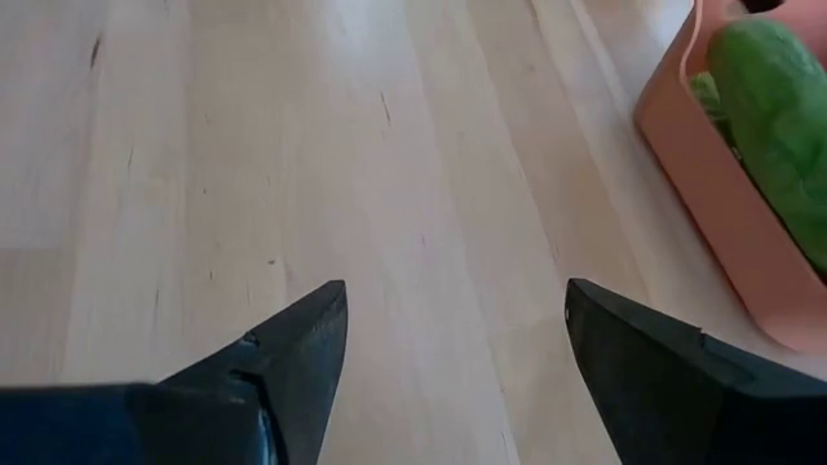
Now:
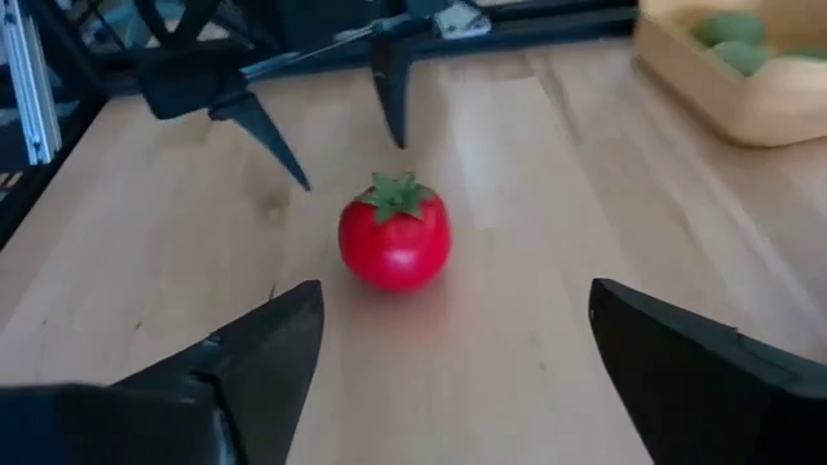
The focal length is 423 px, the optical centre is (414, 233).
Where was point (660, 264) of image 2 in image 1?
[505, 43]
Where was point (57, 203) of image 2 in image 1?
out of view
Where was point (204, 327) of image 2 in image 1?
[2, 77]
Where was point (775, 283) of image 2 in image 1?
[594, 64]
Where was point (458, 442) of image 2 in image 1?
[302, 178]
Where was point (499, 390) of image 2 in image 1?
[345, 138]
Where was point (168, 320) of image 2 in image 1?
out of view
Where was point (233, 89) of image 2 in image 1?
moved
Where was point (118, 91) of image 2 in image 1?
out of view
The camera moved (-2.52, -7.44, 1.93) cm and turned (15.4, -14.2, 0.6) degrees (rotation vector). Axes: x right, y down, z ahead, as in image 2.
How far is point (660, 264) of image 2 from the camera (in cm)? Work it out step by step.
In image 1: (505, 43)
Lens distortion: small
With the camera's turn undone = (505, 43) rotated by (-15.4, 14.2, -0.6) degrees = (610, 157)
Parallax in y = 157 - 264 = -107 px
Pixels from centre = 157 - 233 = -76 px
Depth = (focal length * move down - pixels from centre * move ahead) / parallax = (423 * (-7.44) - (-76) * 1.93) / (-107) = (-3147.12 - (-146.68)) / (-107) = -3000.44 / (-107) = 28.0 cm
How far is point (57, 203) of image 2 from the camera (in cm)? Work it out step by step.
In image 1: out of view, so can't triangulate
Estimated depth ≈ 37.4 cm
